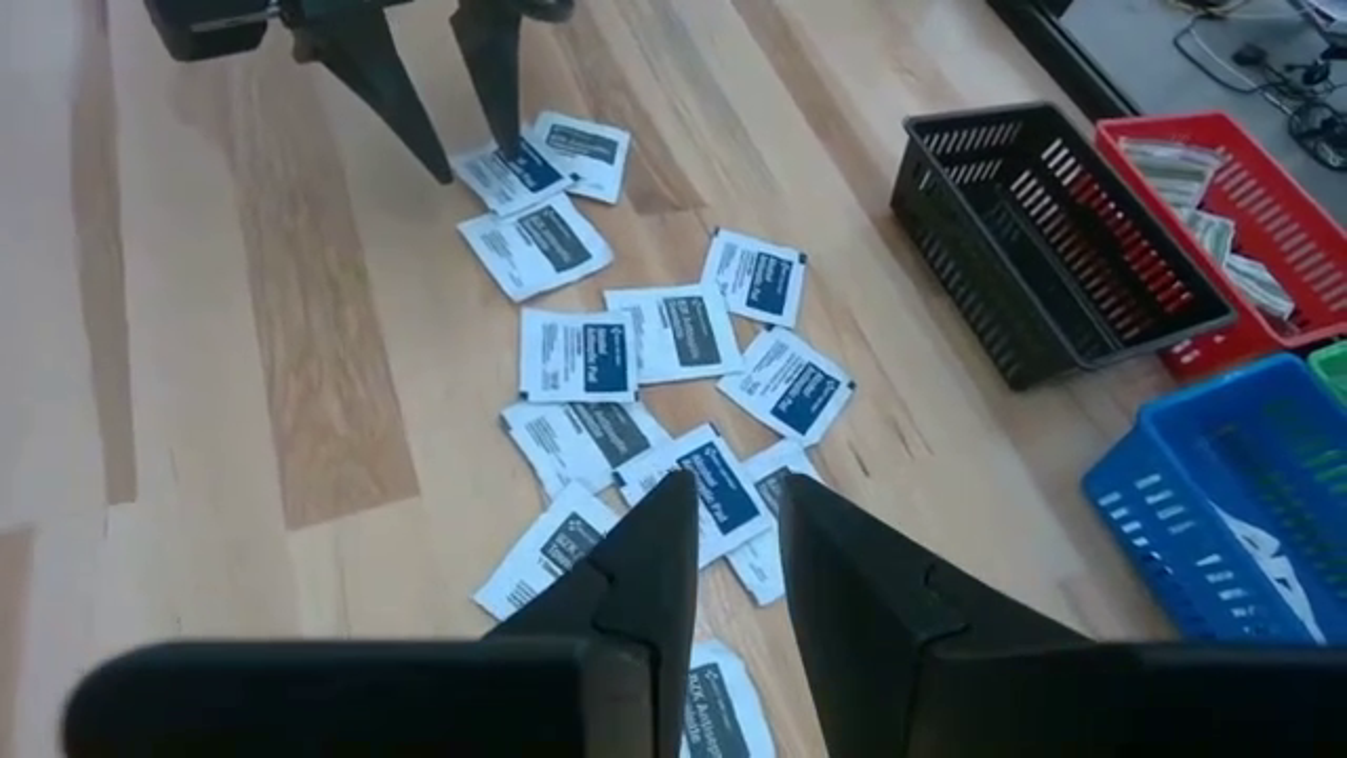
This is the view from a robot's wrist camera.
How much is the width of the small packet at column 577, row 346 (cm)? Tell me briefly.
The small packet at column 577, row 346 measures 5 cm across.
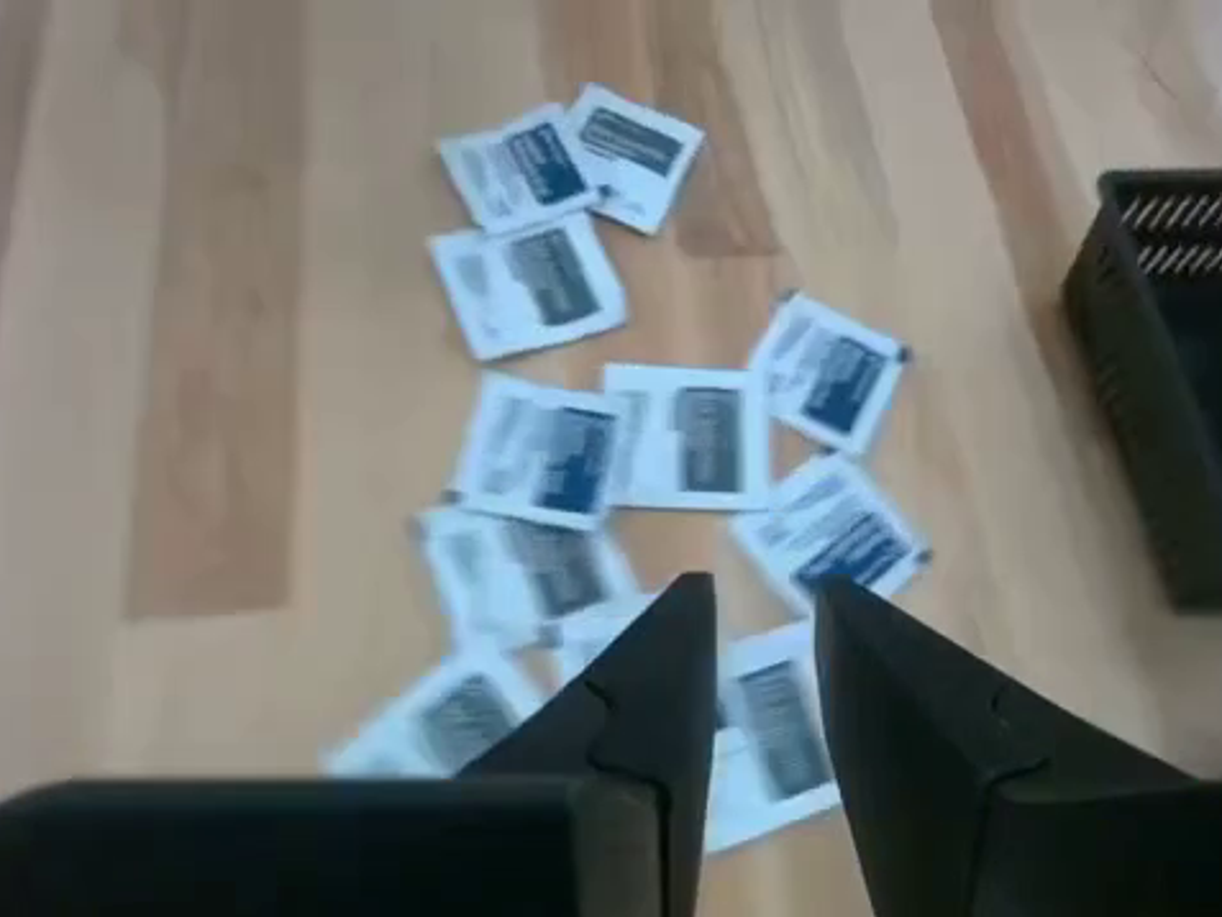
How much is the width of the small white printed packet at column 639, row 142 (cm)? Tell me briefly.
The small white printed packet at column 639, row 142 measures 4 cm across.
